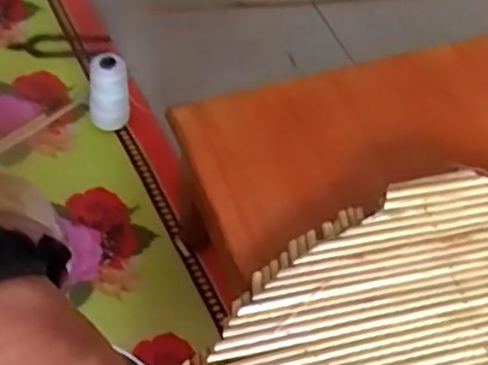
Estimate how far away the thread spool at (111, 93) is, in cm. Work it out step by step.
Edge pixels: (109, 52), (108, 132)
True size ≈ 10.9 cm
Size in pixels = √((109 - 108)² + (132 - 52)²) = 80 px
Focal length ≈ 650 px
Depth = focal length · true size / size in pixels = 650 · 10.9 / 80 = 88.6 cm
